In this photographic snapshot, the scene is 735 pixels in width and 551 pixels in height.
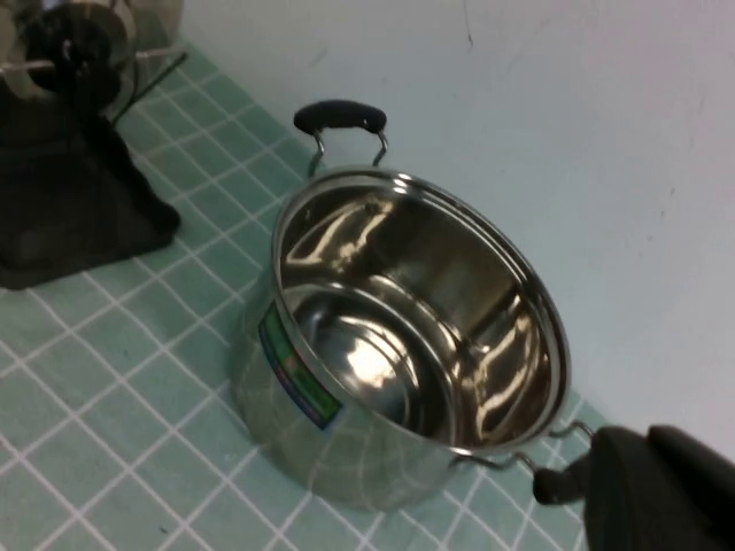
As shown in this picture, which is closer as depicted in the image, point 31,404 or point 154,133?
point 31,404

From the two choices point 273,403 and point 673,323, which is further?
point 673,323

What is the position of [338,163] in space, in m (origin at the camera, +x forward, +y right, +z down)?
(0.713, -0.028, -0.130)

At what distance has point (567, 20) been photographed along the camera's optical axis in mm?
537

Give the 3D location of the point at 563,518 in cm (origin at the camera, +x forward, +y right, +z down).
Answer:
(56.6, 16.0, 18.4)

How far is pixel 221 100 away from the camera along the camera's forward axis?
0.67m

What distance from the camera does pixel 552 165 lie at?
0.60 meters

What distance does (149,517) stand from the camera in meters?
0.42

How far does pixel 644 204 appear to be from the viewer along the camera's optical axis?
57.6 cm

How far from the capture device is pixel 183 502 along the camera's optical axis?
1.412 ft

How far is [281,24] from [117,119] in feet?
0.68

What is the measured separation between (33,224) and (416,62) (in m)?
0.35

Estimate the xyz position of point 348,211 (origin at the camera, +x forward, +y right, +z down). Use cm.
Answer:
(52.5, -1.3, -6.0)

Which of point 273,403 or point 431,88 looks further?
point 431,88

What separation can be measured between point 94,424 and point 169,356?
70 millimetres

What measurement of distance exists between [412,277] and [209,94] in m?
0.27

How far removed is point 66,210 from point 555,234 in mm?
408

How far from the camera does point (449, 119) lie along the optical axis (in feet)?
2.09

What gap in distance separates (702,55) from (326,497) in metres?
0.41

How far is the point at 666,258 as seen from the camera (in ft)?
1.93

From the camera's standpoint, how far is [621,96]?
544mm
